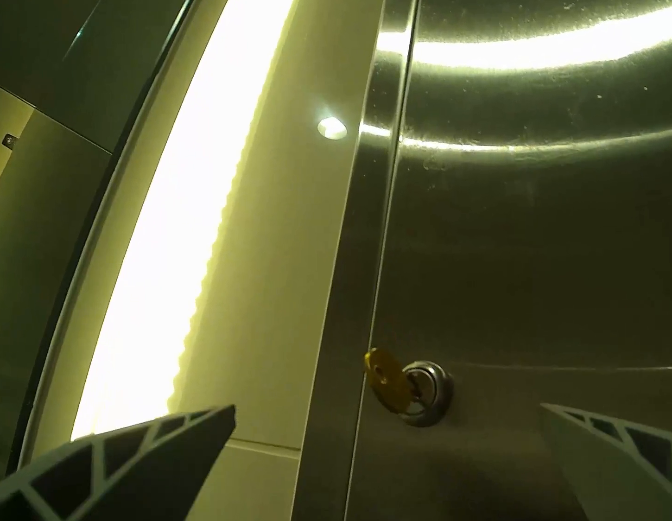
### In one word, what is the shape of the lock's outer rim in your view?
Round

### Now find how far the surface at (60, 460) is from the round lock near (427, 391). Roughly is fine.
10 centimetres

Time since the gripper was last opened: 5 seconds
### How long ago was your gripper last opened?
5 seconds ago

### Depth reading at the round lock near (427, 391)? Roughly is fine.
14 centimetres

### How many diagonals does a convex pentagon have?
A convex pentagon has five diagonals.

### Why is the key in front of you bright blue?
The key isn't blue; it's a yellowish, brass-like color.

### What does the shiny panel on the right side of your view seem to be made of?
Brushed metal, likely stainless steel

